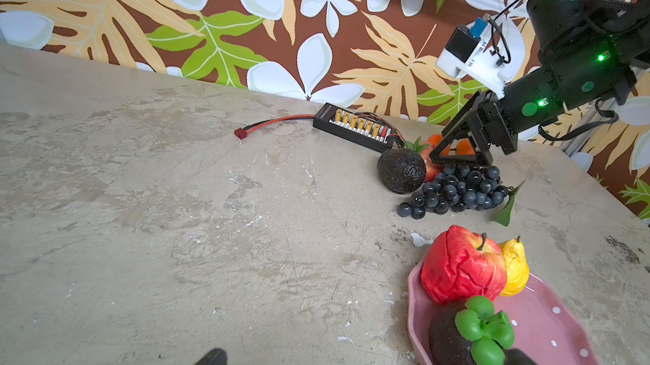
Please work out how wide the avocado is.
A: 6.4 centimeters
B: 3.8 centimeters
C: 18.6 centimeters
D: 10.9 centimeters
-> A: 6.4 centimeters
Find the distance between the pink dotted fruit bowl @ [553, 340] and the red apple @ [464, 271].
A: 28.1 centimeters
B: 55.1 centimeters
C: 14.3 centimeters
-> C: 14.3 centimeters
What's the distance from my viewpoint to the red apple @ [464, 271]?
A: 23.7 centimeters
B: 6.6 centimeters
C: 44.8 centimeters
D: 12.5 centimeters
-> A: 23.7 centimeters
